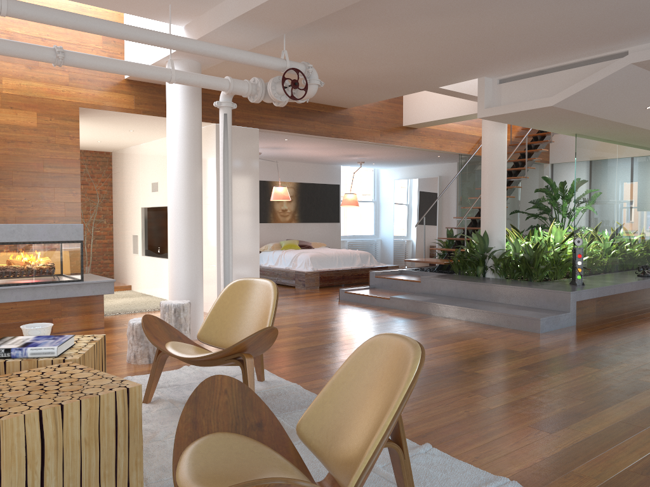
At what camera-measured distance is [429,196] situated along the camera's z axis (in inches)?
483

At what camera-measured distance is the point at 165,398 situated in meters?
3.55

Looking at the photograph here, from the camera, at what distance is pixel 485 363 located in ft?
14.6

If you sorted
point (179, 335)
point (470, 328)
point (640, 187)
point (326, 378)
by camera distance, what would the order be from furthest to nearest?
point (640, 187), point (470, 328), point (326, 378), point (179, 335)

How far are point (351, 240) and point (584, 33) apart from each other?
338 inches

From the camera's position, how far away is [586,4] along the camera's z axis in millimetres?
4104

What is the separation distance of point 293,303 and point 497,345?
3.25 m

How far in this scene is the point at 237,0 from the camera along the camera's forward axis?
13.5 feet

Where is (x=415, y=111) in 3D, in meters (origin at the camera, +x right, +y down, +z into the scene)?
(1.35, -1.97, 8.42)

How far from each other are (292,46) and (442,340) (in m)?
3.05

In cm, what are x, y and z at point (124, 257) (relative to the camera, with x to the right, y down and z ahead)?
(-323, 23, 907)

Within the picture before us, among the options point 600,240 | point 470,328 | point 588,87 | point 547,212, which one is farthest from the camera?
point 547,212

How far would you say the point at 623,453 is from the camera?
2746 millimetres

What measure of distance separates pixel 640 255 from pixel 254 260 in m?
5.99

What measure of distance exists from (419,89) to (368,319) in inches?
111

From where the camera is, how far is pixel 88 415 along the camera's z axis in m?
1.96

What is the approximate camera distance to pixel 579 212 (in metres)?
7.45

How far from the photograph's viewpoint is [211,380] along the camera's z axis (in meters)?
2.15

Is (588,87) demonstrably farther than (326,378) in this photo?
Yes

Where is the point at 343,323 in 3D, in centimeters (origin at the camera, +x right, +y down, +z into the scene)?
(21, 88, 617)

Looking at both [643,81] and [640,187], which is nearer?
[643,81]

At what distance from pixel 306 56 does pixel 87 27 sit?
2.25 meters

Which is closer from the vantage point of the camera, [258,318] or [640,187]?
[258,318]
